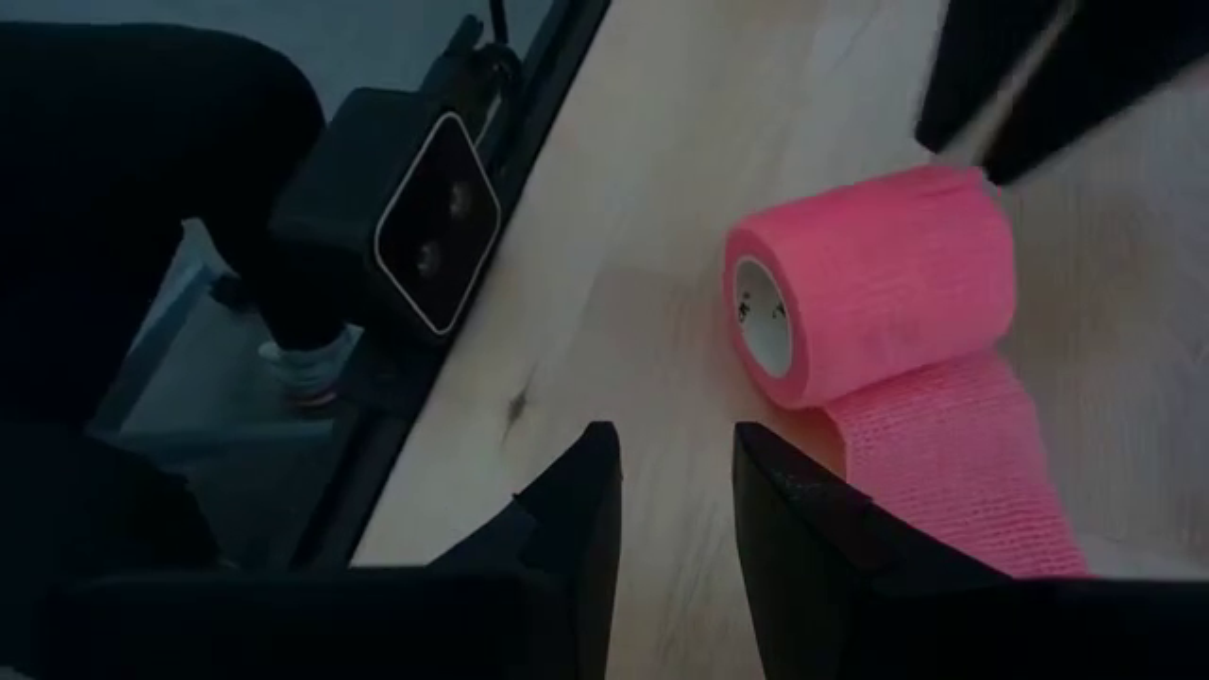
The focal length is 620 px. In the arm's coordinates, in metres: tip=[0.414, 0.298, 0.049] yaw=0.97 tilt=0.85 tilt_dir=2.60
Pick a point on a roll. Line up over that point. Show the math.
Roll: at (869, 284)
Where the gripper would land: (666, 507)
Offset right in the image ≈ 0.041 m
Offset up in the image ≈ 0.034 m
Image right, in the arm's axes = (cos(yaw), sin(yaw)) = (cos(0.97), sin(0.97)) = (0.565, 0.825)
Image up, in the arm's axes = (-sin(yaw), cos(yaw)) = (-0.825, 0.565)
Move = offset right · image right + offset up · image up = 0.041 · (0.565, 0.825) + 0.034 · (-0.825, 0.565) = (-0.005, 0.053) m
New position = tip + move = (0.414, 0.298) + (-0.005, 0.053) = (0.409, 0.351) m
Distance to move = √((-0.005)² + 0.053²) = 0.053 m
Lined up to begin with (within 0.02 m)? 0.053 ≥ 0.02, so no
